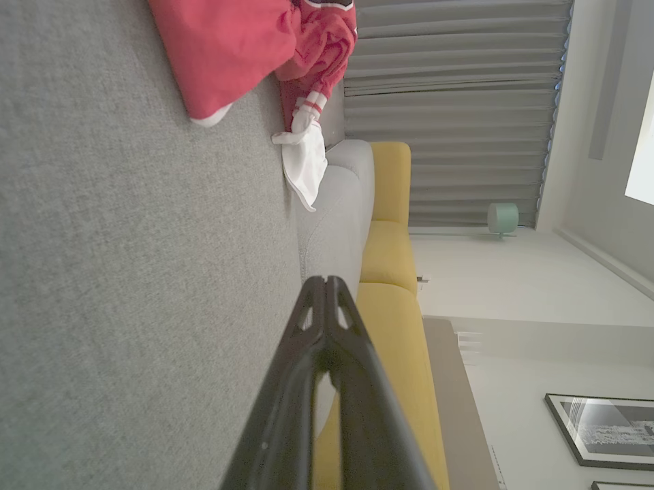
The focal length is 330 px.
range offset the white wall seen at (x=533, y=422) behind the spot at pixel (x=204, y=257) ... 140 cm
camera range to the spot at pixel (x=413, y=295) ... 177 cm
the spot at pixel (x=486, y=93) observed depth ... 329 cm
